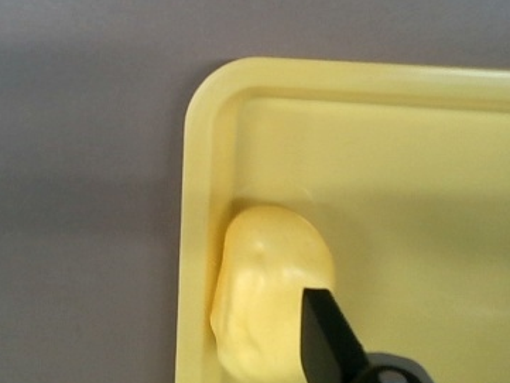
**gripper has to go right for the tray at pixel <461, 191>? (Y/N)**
Y

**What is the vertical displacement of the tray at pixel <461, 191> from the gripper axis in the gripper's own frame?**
Up: 1.0 cm

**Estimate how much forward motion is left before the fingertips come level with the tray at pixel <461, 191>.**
13.1 cm

